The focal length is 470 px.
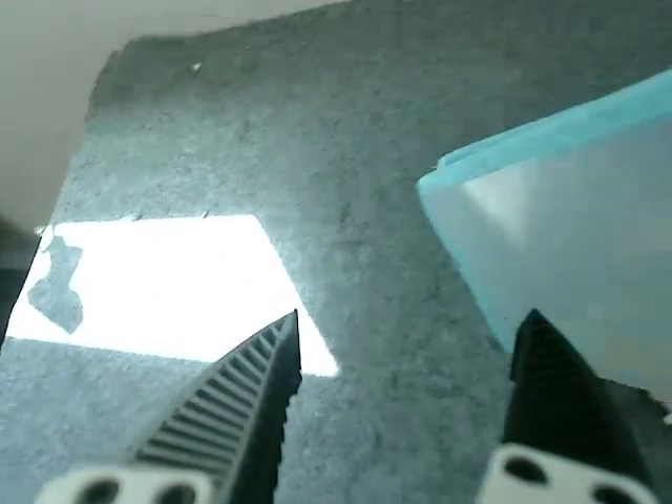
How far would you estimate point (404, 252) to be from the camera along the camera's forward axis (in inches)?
13.00

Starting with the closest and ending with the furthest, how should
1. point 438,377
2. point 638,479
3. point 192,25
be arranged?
point 638,479, point 438,377, point 192,25

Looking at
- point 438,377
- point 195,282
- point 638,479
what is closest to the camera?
point 638,479

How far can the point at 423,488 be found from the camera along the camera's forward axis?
0.28m

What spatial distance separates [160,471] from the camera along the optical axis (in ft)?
0.25

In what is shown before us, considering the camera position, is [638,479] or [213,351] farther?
[213,351]

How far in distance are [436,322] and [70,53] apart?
1.900 ft

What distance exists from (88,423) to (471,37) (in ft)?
1.38

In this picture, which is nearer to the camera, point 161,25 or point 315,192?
point 315,192

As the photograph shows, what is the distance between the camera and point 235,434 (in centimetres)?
8.6

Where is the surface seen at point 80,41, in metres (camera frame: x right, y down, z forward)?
(-0.312, -0.262, 0.582)

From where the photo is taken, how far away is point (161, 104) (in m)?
0.47

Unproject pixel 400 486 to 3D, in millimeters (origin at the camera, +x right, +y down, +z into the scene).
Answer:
(39, 138, 284)

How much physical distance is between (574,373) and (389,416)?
22.0 centimetres

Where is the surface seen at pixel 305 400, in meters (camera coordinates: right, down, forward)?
(-0.020, 0.098, 0.320)

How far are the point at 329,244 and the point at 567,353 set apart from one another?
0.856 ft

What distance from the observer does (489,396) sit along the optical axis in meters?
0.28

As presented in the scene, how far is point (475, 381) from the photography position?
0.29m

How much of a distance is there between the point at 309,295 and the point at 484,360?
0.13 meters

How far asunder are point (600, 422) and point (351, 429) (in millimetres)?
241

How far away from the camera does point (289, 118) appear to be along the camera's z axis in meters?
0.40

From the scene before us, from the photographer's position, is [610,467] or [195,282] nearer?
[610,467]

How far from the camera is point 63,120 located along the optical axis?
2.293ft
